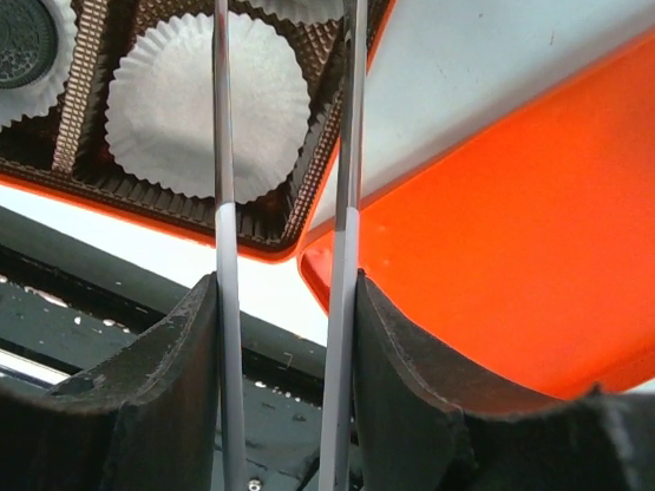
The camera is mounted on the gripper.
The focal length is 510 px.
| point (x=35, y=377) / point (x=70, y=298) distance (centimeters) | 5.9 |
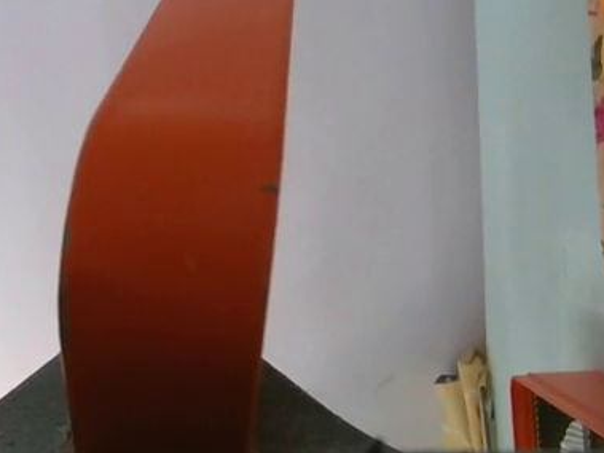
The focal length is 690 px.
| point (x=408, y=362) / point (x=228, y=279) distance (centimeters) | 93.3 |
